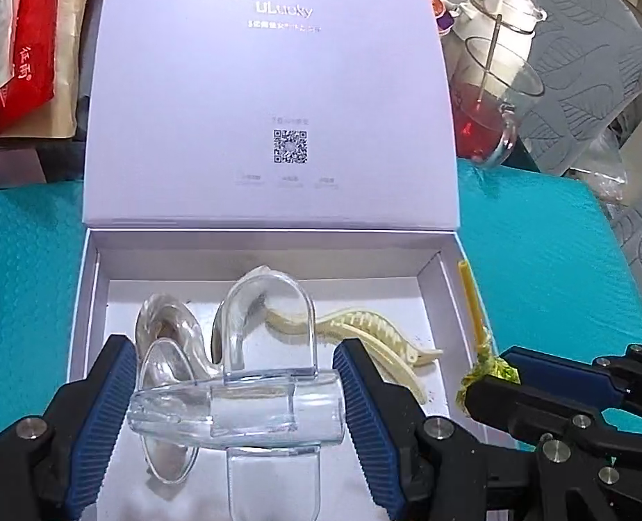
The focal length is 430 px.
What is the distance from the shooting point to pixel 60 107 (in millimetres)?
213

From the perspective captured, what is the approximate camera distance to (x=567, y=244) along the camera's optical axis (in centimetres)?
36.8

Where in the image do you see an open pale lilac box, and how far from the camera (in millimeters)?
(434,281), 285 millimeters

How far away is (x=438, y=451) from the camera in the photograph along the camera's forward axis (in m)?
0.077

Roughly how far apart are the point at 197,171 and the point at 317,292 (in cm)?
11.1

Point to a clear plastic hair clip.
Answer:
(240, 413)

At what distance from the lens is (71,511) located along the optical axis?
57mm

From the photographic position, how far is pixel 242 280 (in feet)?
0.759

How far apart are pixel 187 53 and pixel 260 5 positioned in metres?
0.057

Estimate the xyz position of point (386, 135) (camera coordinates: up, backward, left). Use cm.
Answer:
(7.3, -24.7, -4.1)

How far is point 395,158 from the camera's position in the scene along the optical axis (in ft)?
0.817

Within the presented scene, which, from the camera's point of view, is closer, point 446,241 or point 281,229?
point 281,229

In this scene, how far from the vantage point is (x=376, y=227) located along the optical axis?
0.246m

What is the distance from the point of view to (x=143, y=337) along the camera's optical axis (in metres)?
0.192

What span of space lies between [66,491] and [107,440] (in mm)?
27

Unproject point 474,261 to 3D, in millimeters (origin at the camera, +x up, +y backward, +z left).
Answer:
(-2, -329, -125)

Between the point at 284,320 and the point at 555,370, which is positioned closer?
the point at 555,370

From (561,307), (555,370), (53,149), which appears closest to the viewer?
(555,370)

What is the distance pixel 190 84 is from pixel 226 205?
0.071 metres
